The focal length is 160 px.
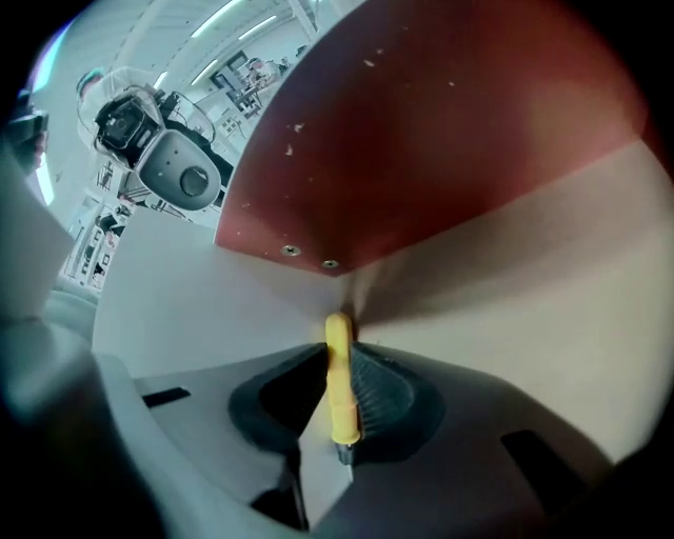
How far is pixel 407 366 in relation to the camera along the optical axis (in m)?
0.067

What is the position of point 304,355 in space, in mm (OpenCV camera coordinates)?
(-20, 56, 92)

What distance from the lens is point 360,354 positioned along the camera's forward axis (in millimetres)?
96

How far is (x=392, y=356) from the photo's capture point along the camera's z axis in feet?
0.264

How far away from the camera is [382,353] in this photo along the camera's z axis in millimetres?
87

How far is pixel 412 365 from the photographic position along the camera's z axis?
67 millimetres

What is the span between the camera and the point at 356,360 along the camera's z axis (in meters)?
0.100

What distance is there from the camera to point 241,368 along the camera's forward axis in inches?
2.49

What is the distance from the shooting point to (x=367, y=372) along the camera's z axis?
87 millimetres

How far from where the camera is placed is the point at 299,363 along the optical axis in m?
0.081
